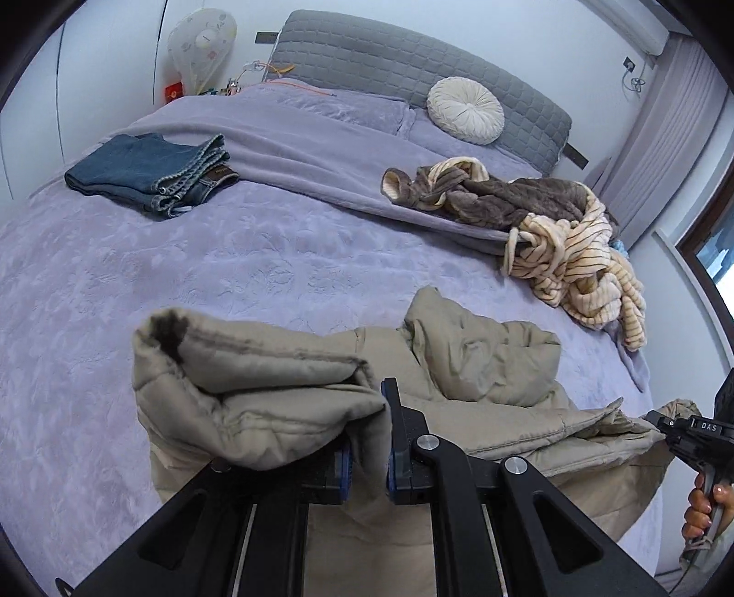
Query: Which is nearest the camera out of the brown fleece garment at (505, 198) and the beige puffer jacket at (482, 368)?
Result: That's the beige puffer jacket.
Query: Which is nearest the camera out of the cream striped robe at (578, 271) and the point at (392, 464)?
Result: That's the point at (392, 464).
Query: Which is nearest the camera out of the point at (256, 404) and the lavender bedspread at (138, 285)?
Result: That's the point at (256, 404).
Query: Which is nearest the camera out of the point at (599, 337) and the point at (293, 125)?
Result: That's the point at (599, 337).
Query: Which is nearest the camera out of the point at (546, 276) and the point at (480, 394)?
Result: That's the point at (480, 394).
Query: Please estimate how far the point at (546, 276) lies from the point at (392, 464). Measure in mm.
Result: I'd say 557 mm.
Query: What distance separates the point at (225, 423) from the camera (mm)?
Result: It's 60 mm away.
